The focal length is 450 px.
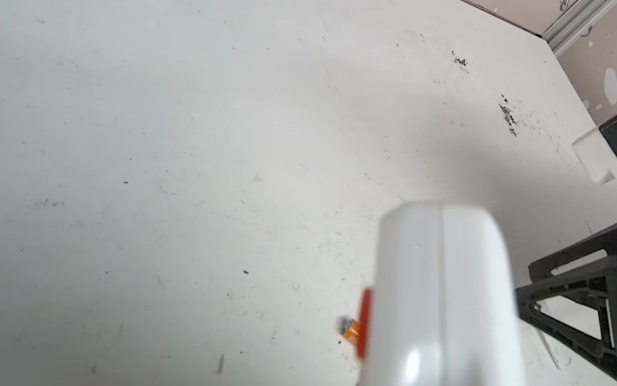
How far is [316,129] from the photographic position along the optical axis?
0.355 metres

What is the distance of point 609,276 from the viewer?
0.232 meters

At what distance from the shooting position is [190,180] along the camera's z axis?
11.30 inches

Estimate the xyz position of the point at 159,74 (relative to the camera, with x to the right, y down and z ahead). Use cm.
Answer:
(-9.0, -7.3, 31.3)

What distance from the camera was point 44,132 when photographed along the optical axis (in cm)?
26.4

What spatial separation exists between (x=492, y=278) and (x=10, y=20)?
304 millimetres

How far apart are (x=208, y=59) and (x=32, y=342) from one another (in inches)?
7.44

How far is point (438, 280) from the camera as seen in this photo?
0.067m

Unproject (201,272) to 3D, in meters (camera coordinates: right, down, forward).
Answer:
(-0.052, 0.038, 0.264)

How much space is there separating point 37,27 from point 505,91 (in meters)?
0.495

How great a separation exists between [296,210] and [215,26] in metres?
0.151

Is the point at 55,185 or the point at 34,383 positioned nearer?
the point at 34,383

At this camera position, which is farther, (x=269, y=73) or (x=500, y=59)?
(x=500, y=59)

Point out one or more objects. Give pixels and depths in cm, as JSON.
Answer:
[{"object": "remote", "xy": [442, 339], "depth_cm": 6.3}]

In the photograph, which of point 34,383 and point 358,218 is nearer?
point 34,383

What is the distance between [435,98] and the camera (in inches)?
18.18

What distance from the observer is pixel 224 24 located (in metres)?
0.363

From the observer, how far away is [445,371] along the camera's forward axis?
6.1 cm
